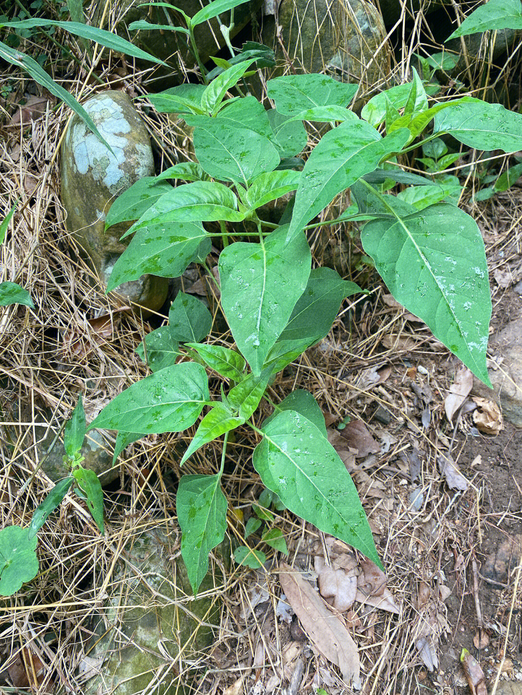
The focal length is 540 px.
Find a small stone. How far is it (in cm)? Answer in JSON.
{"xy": [105, 184], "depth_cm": 55.5}
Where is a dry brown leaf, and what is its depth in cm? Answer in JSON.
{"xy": [321, 625], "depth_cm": 52.0}
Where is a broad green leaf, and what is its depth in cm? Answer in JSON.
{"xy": [439, 275], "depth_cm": 37.6}
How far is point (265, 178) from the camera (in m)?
0.421
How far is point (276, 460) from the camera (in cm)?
41.6
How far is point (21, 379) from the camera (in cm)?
54.7
